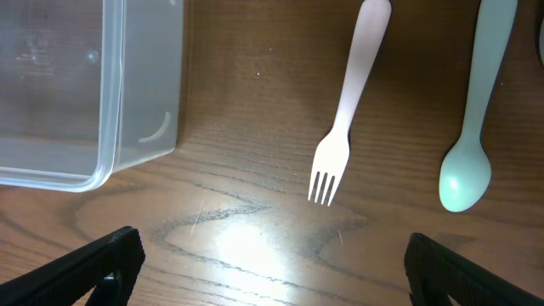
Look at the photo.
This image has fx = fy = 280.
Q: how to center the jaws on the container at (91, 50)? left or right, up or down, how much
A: Left 158 millimetres; up 53 millimetres.
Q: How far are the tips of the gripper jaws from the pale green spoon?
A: ~177 millimetres.
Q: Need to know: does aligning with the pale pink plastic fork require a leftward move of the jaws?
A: No.
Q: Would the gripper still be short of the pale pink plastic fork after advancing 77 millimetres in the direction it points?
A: Yes.
